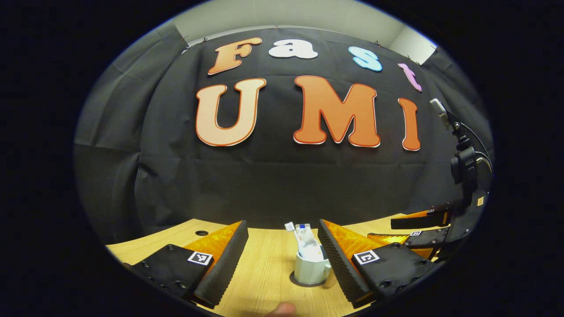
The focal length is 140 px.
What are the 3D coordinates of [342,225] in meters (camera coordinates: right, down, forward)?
(0.288, 0.354, 0.550)

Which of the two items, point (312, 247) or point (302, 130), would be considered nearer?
point (312, 247)

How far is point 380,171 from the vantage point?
51.3cm

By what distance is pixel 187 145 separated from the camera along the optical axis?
1.764 ft

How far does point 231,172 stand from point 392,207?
825mm

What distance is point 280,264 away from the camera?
30.0 centimetres

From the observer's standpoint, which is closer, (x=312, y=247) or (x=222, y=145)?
(x=312, y=247)

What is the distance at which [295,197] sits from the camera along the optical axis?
537 millimetres

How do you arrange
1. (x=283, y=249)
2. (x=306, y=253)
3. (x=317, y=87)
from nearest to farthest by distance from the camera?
(x=306, y=253), (x=283, y=249), (x=317, y=87)

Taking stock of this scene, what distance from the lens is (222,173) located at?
1.761ft

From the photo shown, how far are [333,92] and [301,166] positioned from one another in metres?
0.375

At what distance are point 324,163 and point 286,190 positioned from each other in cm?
19.3

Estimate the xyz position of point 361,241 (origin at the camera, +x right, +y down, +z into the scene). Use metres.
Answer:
(0.064, 0.074, 0.080)

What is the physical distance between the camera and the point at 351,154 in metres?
0.513

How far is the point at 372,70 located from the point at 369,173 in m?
0.628

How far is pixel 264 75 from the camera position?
0.505m

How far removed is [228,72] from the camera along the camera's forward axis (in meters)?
0.512

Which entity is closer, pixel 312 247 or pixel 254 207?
pixel 312 247

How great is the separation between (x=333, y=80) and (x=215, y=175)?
693mm

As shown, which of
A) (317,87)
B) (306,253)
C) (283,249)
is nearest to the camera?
(306,253)

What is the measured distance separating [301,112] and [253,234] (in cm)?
59.3

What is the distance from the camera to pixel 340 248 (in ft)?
0.252

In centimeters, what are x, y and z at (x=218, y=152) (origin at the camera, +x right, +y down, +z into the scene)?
(-26.2, -3.7, 53.2)
